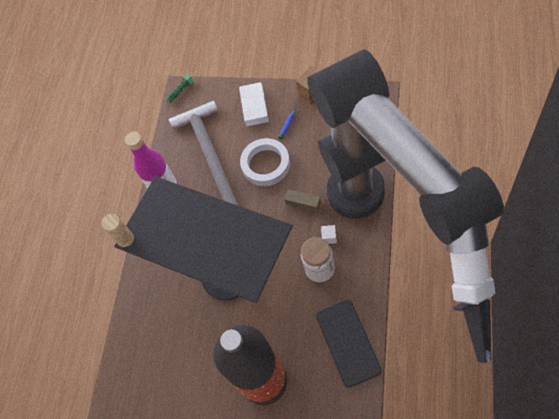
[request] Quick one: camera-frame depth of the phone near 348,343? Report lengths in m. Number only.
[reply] 1.24
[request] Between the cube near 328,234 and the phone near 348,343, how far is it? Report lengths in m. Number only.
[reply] 0.22
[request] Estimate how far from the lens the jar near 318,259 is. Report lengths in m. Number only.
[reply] 1.23
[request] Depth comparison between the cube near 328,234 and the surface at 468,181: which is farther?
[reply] cube near 328,234
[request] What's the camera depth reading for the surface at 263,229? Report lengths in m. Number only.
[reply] 1.15
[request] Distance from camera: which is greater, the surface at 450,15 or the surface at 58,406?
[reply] surface at 450,15
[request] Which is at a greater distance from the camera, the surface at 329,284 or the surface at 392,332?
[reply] surface at 392,332
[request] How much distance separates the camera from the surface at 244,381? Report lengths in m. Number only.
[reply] 1.02
